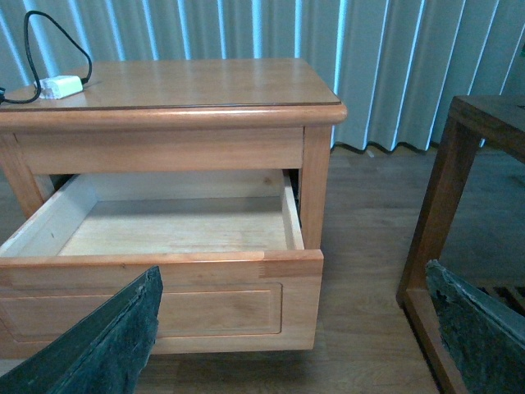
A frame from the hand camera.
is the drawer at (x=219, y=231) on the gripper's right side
No
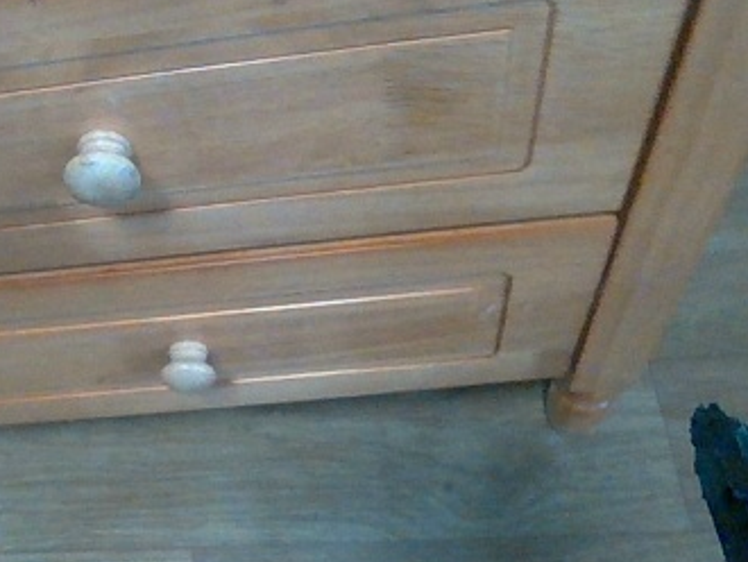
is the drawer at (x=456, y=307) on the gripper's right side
Yes
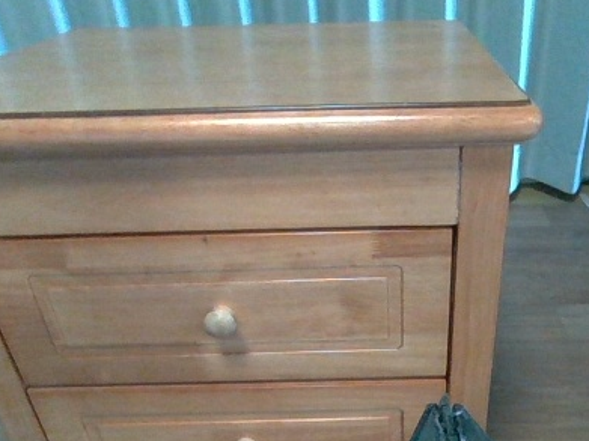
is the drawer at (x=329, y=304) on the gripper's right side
No
